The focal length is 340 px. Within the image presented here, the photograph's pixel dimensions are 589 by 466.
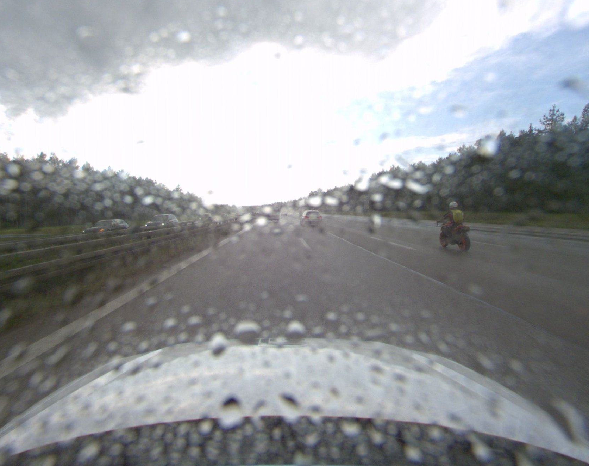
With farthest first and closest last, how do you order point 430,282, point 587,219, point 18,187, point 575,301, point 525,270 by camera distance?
point 18,187 → point 587,219 → point 525,270 → point 430,282 → point 575,301

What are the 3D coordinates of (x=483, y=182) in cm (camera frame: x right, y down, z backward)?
(2528, -684, -4764)

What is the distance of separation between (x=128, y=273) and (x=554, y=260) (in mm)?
11346

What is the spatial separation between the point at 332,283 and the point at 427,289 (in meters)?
1.78

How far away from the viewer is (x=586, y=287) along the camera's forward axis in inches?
264

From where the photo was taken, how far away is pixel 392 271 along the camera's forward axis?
27.6ft

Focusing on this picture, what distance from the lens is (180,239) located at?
43.0ft

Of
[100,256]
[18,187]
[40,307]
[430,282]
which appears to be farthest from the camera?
[18,187]

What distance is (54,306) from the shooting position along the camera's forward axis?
17.1ft

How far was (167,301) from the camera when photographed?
5682 millimetres

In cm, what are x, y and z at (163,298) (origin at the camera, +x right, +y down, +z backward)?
(-229, 111, -584)

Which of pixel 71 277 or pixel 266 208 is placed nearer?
pixel 71 277

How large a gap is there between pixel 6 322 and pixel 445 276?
26.0 feet

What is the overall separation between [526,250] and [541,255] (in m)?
0.95

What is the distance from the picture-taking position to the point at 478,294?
6.15 m

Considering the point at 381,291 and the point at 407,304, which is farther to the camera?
the point at 381,291

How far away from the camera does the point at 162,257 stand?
33.9 feet

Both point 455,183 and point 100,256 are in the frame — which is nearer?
point 100,256

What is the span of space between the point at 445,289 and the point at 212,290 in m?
4.23

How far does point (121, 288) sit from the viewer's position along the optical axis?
642 cm

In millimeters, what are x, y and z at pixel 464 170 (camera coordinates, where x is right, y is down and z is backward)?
(26717, -9987, -55753)

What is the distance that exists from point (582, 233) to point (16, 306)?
24.4m

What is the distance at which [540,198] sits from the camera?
127 feet
